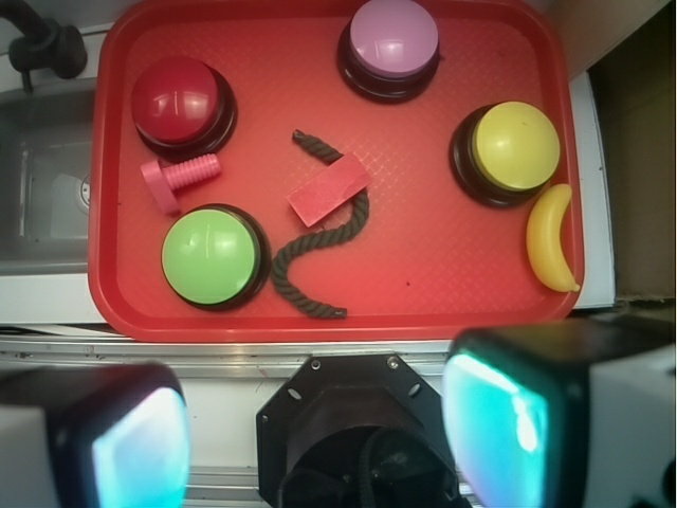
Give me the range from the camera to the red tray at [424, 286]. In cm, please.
Approx. 29.0 cm.

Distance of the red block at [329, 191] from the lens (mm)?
Approx. 270 mm.

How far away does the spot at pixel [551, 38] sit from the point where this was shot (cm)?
Approx. 29.2 cm.

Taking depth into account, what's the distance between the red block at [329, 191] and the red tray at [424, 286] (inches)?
Approx. 4.4 in.

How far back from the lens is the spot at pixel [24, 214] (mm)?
Approx. 295 mm.

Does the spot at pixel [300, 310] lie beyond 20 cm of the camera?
Yes.

